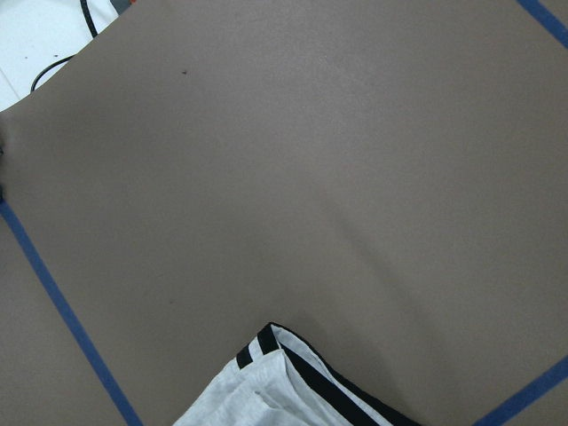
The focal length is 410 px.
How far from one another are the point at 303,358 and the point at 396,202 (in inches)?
4.87

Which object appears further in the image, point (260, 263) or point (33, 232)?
point (33, 232)

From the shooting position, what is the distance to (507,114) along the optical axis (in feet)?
0.903

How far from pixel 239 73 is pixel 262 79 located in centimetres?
1.9

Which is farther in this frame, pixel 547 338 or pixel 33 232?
pixel 33 232

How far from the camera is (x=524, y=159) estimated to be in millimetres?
270

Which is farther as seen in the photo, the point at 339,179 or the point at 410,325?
the point at 339,179

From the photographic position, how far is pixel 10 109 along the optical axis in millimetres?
346

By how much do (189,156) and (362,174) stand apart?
13.1 cm

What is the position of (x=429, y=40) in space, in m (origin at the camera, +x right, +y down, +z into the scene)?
(0.102, -0.122, 0.291)

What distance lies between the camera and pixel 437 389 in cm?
26.2

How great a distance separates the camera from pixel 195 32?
32.6 cm

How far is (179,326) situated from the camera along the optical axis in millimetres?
297

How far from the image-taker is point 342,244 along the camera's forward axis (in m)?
0.285

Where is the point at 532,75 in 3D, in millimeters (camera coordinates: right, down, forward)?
(167, -91, 275)

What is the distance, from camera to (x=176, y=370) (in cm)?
29.4

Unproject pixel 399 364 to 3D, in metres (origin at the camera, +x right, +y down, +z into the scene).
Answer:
(0.075, 0.100, 0.268)

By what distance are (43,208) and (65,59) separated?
0.738 feet

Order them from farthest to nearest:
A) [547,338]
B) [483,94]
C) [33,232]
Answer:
[33,232] > [483,94] > [547,338]

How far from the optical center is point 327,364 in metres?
0.276

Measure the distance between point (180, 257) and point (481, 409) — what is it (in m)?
0.224

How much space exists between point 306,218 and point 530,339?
161mm

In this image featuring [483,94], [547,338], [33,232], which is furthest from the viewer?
[33,232]
